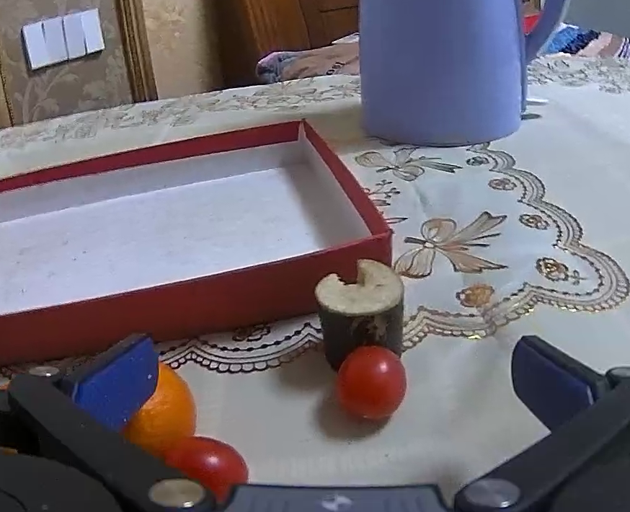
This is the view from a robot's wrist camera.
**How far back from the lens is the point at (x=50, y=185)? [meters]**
0.373 m.

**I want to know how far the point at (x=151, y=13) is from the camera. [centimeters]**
111.6 cm.

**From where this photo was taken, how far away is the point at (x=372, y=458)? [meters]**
0.174 m.

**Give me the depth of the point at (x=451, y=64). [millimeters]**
400 mm.

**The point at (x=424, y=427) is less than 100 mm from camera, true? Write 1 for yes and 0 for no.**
0

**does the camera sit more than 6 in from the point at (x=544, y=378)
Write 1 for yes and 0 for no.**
0

